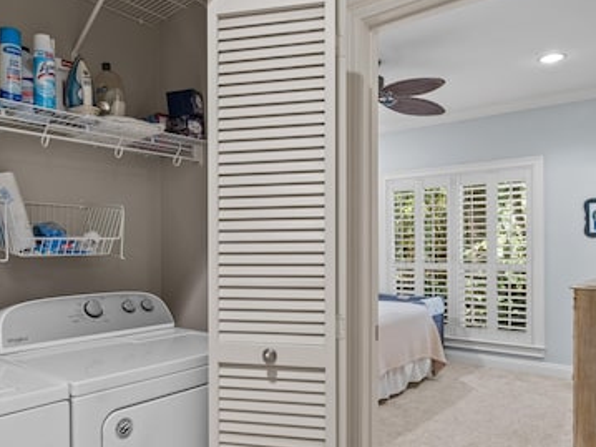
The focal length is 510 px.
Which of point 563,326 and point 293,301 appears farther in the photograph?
point 563,326

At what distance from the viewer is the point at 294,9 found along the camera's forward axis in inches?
58.9

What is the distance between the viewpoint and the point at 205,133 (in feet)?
6.77

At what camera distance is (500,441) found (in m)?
3.28

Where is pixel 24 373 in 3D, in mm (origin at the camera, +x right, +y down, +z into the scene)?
(-733, 399, 1290)

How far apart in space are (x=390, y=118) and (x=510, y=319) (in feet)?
8.08

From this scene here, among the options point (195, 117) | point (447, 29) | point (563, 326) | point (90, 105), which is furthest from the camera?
point (563, 326)

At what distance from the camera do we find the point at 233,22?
1.54 metres

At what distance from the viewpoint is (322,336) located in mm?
1435

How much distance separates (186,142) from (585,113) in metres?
4.36

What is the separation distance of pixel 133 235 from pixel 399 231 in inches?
170

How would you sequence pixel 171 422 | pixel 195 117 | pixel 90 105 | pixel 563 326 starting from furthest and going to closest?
pixel 563 326 → pixel 195 117 → pixel 90 105 → pixel 171 422

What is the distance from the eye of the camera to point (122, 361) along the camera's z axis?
4.70ft

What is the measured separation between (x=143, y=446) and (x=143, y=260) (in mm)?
971

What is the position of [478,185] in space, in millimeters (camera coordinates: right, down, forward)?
(1885, -388, 5517)

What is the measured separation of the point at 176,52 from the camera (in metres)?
2.20

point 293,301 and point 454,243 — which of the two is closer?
point 293,301

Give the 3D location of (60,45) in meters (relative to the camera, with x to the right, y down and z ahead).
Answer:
(-0.91, -0.67, 1.93)

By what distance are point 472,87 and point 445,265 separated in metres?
1.90

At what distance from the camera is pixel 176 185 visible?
85.6 inches

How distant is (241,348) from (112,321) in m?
0.58

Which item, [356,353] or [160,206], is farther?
[160,206]

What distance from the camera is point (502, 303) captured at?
5317 millimetres
